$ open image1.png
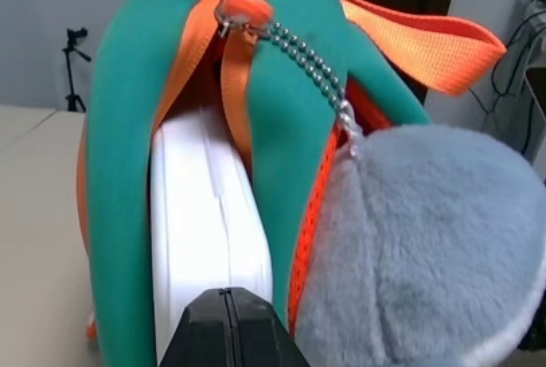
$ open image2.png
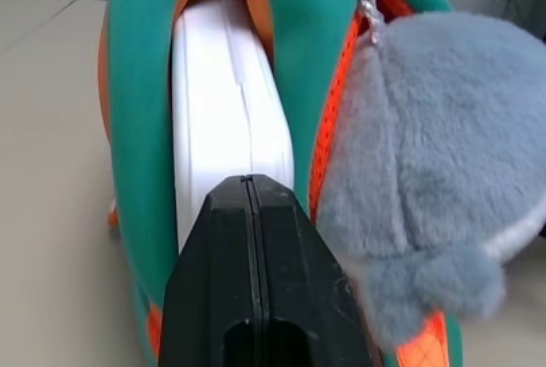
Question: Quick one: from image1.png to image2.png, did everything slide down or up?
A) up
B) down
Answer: A

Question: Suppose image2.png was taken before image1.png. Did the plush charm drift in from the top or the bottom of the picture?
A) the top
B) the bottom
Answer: A

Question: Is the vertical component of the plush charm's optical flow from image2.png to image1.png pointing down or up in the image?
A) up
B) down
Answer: B

